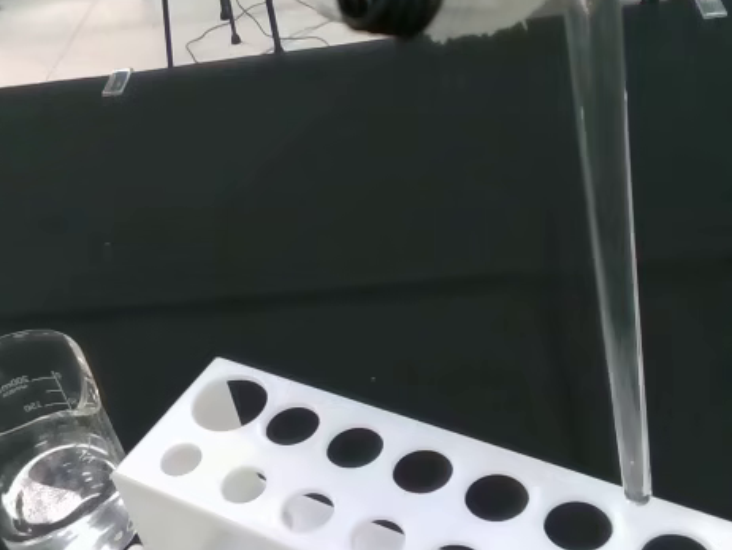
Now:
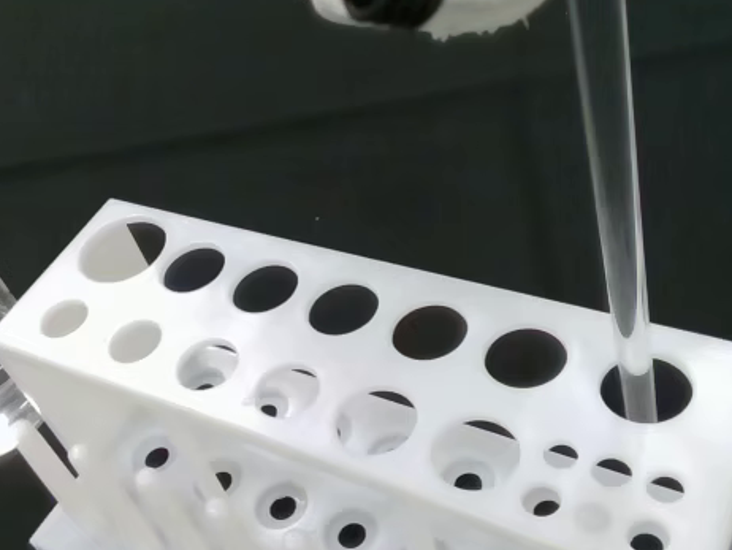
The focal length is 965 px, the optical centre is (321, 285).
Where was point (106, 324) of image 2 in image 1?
[218, 467]
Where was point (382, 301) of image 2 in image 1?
[456, 468]
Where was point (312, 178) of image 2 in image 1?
[367, 342]
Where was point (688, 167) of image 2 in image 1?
[697, 362]
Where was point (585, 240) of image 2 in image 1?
[609, 419]
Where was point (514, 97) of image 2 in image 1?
[545, 286]
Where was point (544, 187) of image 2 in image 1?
[572, 369]
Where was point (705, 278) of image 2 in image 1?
[713, 462]
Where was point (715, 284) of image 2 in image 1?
[721, 468]
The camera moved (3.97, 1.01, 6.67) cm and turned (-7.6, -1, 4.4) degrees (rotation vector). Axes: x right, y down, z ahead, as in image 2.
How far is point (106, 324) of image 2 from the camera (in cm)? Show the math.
Match in image 1: (218, 467)
Lens distortion: small
Without the rotation = (218, 467) rotated by (7.6, 1, -4.4) degrees = (246, 343)
Disparity in x = 246 - 106 = 140 px
Pixels from centre = 246 - 321 = -75 px
Depth = (focal length · move right - pixels from centre · move ahead) / disparity = (965 · 3.97 - (-75) · 6.67) / 140 = (3831.05 - (-500.25)) / 140 = 4331.3 / 140 = 30.9 cm
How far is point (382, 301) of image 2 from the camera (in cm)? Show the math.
Match in image 1: (456, 468)
Lens distortion: small
Without the rotation = (456, 468) rotated by (7.6, 1, -4.4) degrees = (480, 327)
Disparity in x = 480 - 382 = 98 px
Pixels from centre = 480 - 321 = 159 px
Depth = (focal length · move right - pixels from centre · move ahead) / disparity = (965 · 3.97 - 159 · 6.67) / 98 = (3831.05 - 1060.53) / 98 = 2770.52 / 98 = 28.3 cm
